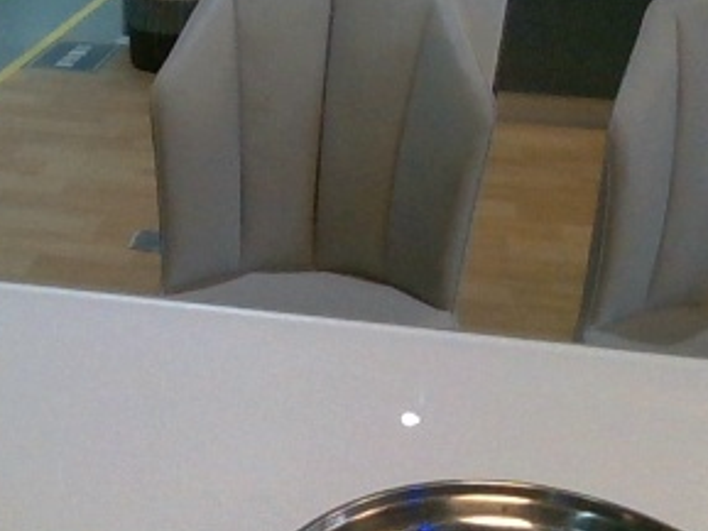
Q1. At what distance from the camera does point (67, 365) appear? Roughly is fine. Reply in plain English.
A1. It's about 0.8 metres away.

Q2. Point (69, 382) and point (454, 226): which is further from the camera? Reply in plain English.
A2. Point (454, 226) sits farther back.

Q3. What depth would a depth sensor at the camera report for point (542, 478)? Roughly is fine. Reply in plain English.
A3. 0.7 metres, roughly.

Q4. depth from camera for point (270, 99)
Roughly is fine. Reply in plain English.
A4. Maybe 1.4 metres.

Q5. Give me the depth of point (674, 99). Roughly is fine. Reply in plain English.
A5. Maybe 1.3 metres.

